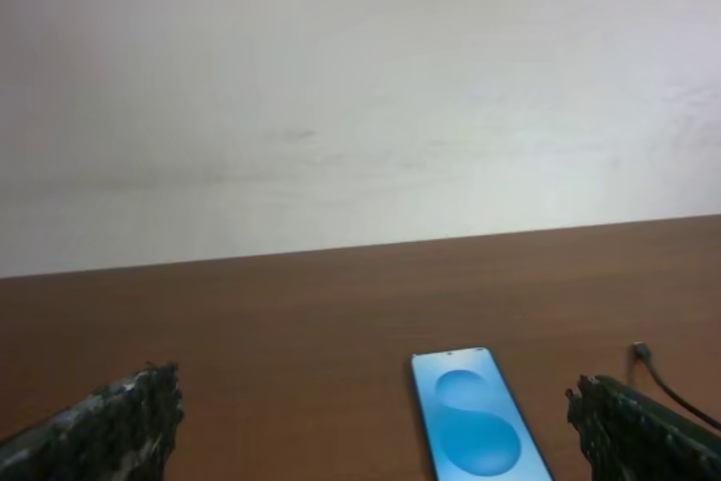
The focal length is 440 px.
Which way should I jog the tool to line it up with the phone located at (484, 448), left or right? Answer: Pretty sure it's right.
Along the line the hand is pointing, how far ahead of the fingertips does the phone located at (484, 448) lie in centimetres? Answer: 14.0 cm or so.
Seen from my wrist camera, is the phone located at (484, 448) above or below my line, and how far in centimetres? Answer: Approximately 19.5 cm down.
